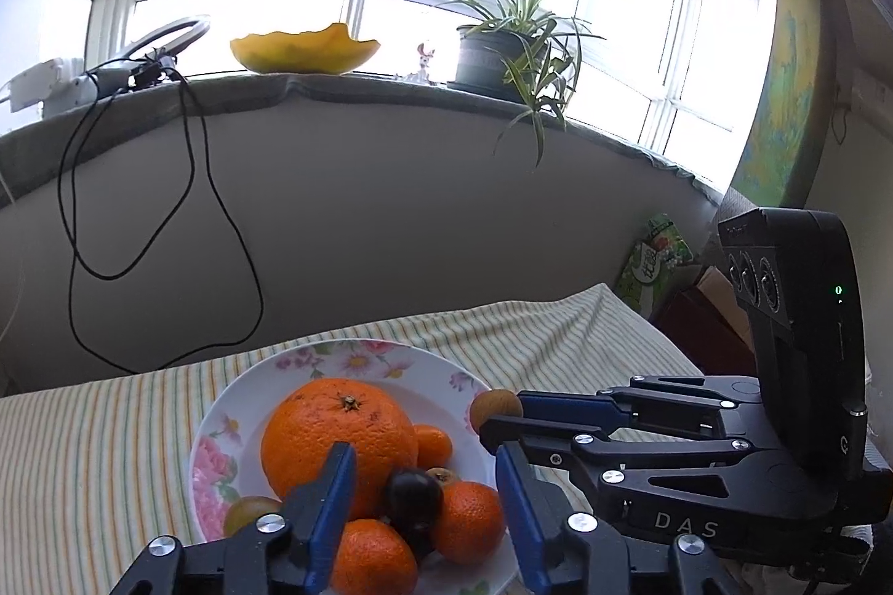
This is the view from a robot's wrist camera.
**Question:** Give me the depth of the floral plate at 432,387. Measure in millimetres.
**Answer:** Around 235 millimetres.

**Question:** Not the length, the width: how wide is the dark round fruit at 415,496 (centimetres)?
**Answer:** 2.3 centimetres, roughly.

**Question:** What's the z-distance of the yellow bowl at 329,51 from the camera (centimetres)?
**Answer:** 30.2 centimetres from the camera.

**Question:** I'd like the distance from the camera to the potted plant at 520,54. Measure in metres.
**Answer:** 0.346 metres.

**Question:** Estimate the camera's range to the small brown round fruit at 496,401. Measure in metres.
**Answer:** I'd estimate 0.168 metres.

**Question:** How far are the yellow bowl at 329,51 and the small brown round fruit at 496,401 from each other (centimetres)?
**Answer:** Roughly 39.6 centimetres in a straight line.

